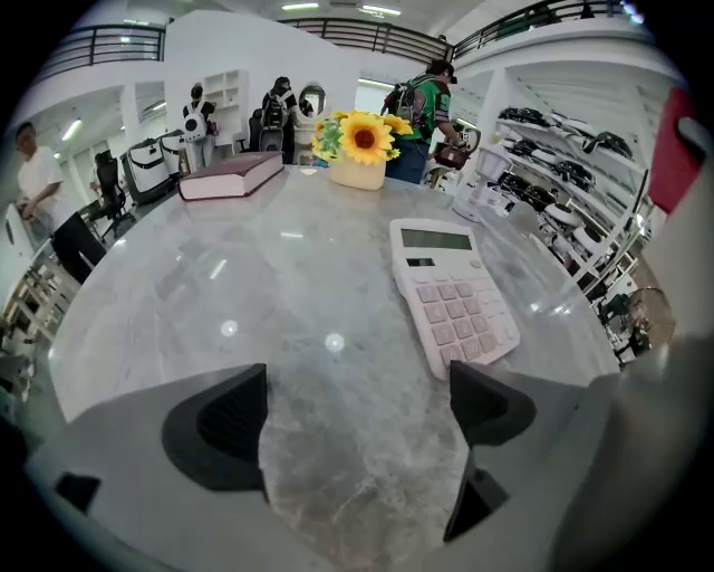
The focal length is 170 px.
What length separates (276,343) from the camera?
0.106 meters

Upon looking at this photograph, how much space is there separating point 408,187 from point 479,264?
1.141 feet

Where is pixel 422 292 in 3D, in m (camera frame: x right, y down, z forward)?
(0.050, 0.006, 0.132)

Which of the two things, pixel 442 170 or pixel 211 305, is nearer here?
pixel 211 305

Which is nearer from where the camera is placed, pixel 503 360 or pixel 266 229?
pixel 503 360

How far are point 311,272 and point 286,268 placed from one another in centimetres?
2.5

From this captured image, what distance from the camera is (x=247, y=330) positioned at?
0.350 ft

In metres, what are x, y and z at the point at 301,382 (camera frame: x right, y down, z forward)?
(-0.038, 0.062, 0.094)

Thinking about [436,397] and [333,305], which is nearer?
[436,397]

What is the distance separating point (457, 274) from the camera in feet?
0.499

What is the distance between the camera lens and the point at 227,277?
0.131 meters

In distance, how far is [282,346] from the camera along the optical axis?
0.346 feet

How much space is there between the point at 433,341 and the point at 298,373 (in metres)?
0.095

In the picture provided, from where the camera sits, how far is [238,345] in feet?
0.322

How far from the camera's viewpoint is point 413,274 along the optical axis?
14.1cm

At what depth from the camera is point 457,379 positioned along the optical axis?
0.288ft

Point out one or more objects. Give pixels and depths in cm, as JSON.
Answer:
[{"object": "book", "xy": [231, 175], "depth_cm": 20.4}]

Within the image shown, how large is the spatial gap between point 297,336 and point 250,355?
0.035 meters
